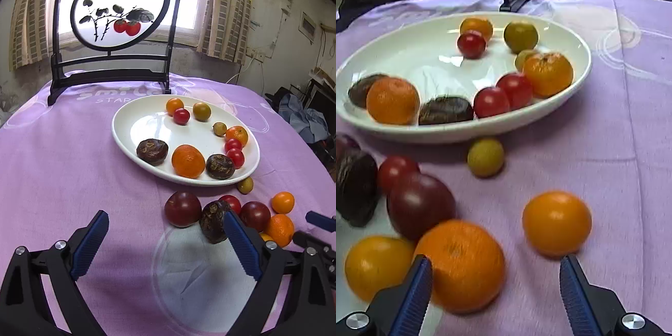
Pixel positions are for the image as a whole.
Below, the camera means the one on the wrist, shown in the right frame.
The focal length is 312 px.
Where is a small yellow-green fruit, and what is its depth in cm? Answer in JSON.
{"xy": [485, 157], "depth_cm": 20.3}
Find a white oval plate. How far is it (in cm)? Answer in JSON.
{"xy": [344, 91], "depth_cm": 26.7}
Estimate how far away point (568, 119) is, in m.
0.250
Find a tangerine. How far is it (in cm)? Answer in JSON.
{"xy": [462, 265], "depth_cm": 13.4}
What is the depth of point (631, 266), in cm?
15.7
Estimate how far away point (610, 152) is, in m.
0.221
